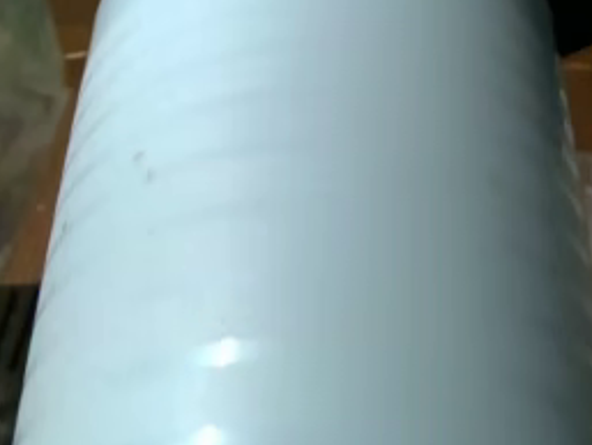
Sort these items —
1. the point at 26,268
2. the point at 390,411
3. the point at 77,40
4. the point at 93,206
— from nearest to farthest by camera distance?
the point at 390,411, the point at 93,206, the point at 26,268, the point at 77,40

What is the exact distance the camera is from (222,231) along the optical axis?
71 millimetres

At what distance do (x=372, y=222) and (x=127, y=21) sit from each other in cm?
4.4

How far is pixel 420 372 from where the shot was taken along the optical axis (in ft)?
0.21

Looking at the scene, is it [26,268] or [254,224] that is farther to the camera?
[26,268]

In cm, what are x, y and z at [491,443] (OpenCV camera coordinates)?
(1.6, 1.8, 6.3)

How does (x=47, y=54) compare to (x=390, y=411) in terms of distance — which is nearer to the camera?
(x=390, y=411)

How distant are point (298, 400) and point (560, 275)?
0.109 ft

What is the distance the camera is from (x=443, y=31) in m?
0.08

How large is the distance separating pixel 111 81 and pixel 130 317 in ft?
0.10

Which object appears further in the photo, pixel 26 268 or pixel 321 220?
pixel 26 268

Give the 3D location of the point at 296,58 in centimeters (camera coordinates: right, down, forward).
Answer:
(0.0, -1.7, 7.8)

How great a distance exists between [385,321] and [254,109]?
1.01 inches

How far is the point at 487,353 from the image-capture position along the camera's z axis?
6.7 cm

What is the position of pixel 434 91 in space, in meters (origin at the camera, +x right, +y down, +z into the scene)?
(0.015, -0.014, 0.079)

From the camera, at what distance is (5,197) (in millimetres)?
1079

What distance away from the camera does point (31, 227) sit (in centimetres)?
75.7

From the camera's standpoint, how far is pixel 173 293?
70 millimetres

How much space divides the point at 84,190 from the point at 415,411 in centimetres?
4.5

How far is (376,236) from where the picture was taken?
70 millimetres

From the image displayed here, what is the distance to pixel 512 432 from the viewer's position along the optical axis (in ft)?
0.21

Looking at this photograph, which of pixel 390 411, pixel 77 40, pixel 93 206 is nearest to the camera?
pixel 390 411
